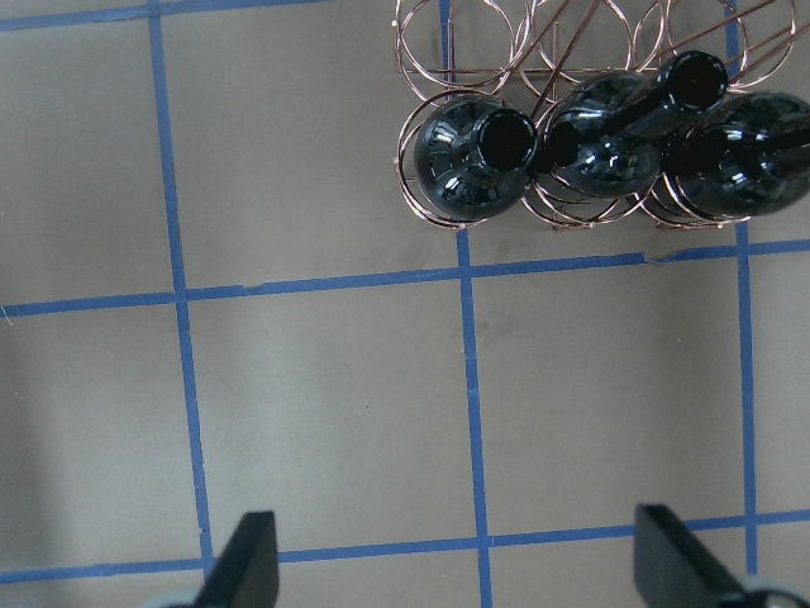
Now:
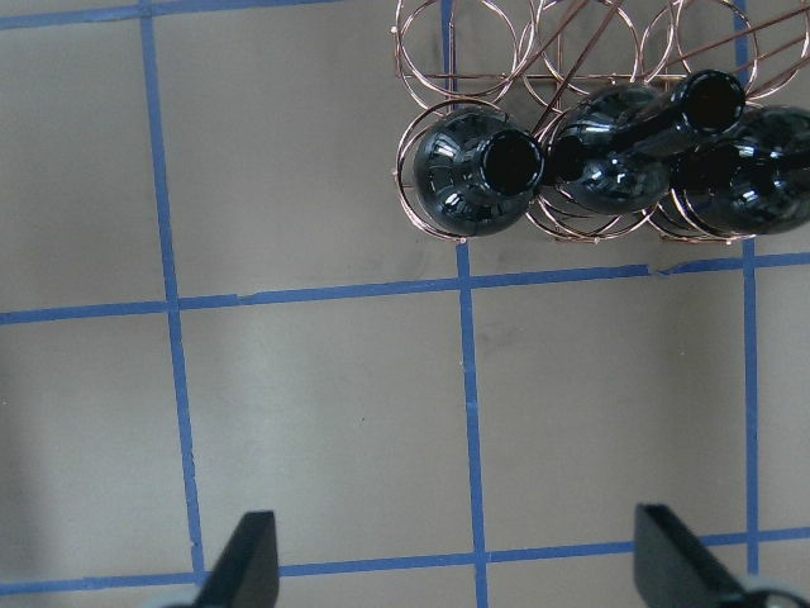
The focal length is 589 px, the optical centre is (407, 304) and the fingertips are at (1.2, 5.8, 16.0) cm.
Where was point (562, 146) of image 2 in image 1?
[557, 133]
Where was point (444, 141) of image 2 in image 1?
[443, 127]
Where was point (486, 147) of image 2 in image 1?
[482, 126]
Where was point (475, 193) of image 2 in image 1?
[473, 174]
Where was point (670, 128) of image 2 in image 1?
[658, 108]
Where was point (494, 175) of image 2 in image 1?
[490, 152]
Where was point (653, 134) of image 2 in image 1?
[643, 116]
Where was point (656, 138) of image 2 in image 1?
[646, 119]
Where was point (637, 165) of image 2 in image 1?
[628, 147]
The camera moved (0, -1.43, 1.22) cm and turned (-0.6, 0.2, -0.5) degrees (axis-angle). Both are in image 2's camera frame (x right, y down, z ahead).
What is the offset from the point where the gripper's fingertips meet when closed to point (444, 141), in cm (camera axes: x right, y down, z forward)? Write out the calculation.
Match in image 1: (443, 127)
Lens distortion: small
With the camera's turn undone = (443, 127) rotated by (0.6, -0.2, 0.5) degrees = (443, 121)
Disparity in y = 121 - 141 = -20 px
Pixels from centre = 121 - 304 = -183 px
Depth = (focal length * move down - pixels from centre * move ahead) / disparity = (589 * (-1.43) - (-183) * 1.22) / (-20) = (-842.27 - (-223.26)) / (-20) = -619.01 / (-20) = 31.0 cm
Right of the camera = (x - centre x) * depth / focal length = (444 - 407) * 31.0 / 589 = 1.9 cm
Down from the camera = (y - centre y) * depth / focal length = (141 - 304) * 31.0 / 589 = -8.6 cm
Offset = (right, down, depth) - fingertips = (1.9, -8.6, 31.0) - (1.2, 5.8, 16.0) = (0.7, -14.4, 15.0) cm
Is that point where the fingertips would close? no
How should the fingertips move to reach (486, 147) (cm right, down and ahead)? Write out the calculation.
Match in image 1: (482, 126)
Lens distortion: small
With the camera's turn undone = (482, 126) rotated by (0.6, -0.2, 0.5) degrees = (482, 120)
Disparity in y = 120 - 147 = -27 px
Pixels from centre = 120 - 304 = -184 px
Depth = (focal length * move down - pixels from centre * move ahead) / disparity = (589 * (-1.43) - (-184) * 1.22) / (-27) = (-842.27 - (-224.48)) / (-27) = -617.79 / (-27) = 22.9 cm
Right of the camera = (x - centre x) * depth / focal length = (486 - 407) * 22.9 / 589 = 3.1 cm
Down from the camera = (y - centre y) * depth / focal length = (147 - 304) * 22.9 / 589 = -6.1 cm
Offset = (right, down, depth) - fingertips = (3.1, -6.1, 22.9) - (1.2, 5.8, 16.0) = (1.9, -11.9, 6.9) cm
Is that point where the fingertips would close? no
